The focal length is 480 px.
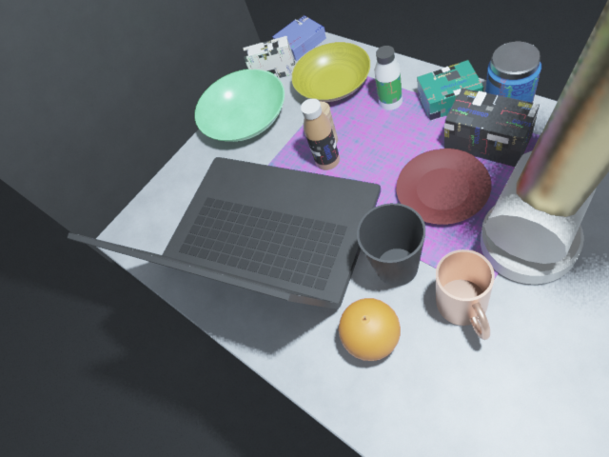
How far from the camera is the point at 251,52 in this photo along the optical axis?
92.6cm

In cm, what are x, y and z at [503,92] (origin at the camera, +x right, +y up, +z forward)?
(30.7, 20.9, 73.6)

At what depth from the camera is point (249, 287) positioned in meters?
0.522

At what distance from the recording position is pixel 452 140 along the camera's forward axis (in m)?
0.764

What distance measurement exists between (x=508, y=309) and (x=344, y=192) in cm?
30.2

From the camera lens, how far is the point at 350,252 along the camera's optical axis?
0.724 m

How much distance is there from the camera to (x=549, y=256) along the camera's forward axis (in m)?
0.576

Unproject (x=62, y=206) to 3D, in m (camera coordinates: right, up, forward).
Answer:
(-0.500, 0.046, 0.989)

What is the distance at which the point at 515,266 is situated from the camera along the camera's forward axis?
63.0 centimetres

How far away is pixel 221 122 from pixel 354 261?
42.1 cm

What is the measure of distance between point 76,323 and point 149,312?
304mm

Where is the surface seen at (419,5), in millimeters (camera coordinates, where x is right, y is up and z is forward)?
(542, 1054, 2255)

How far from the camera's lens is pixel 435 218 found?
71.8cm

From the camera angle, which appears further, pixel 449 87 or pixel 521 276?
pixel 449 87

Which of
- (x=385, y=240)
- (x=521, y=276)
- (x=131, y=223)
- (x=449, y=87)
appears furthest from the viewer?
(x=131, y=223)

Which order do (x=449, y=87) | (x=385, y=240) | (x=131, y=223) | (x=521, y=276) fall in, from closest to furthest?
(x=521, y=276), (x=385, y=240), (x=449, y=87), (x=131, y=223)

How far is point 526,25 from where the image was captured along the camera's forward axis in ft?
6.655

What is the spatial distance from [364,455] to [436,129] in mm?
526

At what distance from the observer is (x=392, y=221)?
0.666 metres

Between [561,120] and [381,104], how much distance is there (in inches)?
17.97

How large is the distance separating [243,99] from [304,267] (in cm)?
41.6
